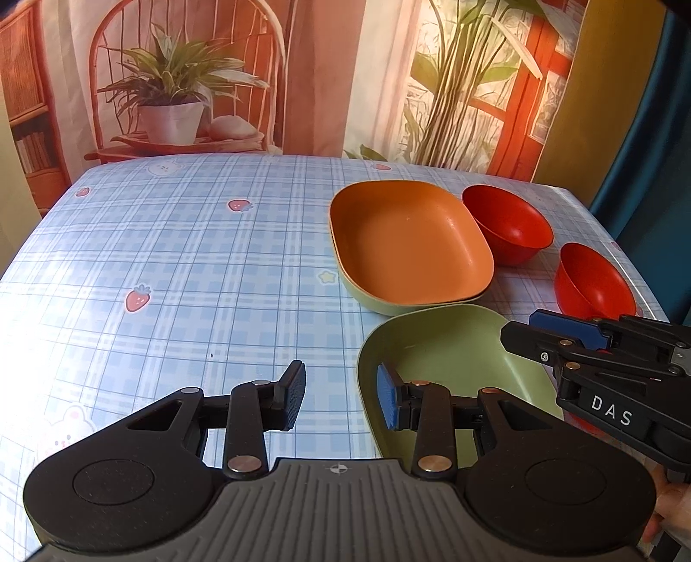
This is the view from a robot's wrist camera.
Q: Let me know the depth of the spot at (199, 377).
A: Around 0.197 meters.
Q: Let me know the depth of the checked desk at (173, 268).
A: Around 0.257 meters.
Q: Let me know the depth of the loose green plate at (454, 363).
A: Around 0.221 meters.
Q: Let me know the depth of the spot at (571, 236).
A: Around 0.380 meters.
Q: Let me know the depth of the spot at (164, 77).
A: Around 0.389 meters.
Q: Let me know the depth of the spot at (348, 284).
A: Around 0.236 meters.
